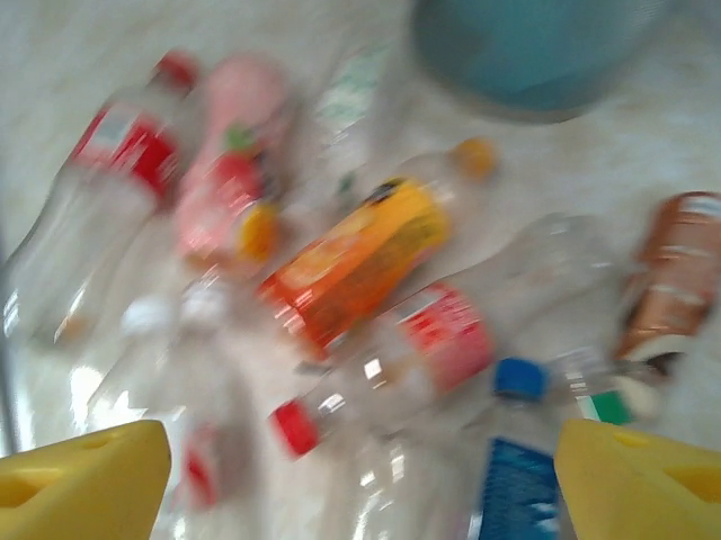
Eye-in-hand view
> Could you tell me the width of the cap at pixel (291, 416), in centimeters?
1.7 centimetres
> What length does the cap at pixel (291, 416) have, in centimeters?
2.8 centimetres
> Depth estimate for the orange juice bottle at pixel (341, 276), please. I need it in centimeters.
26.0 centimetres
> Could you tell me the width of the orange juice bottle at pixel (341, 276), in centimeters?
5.3 centimetres
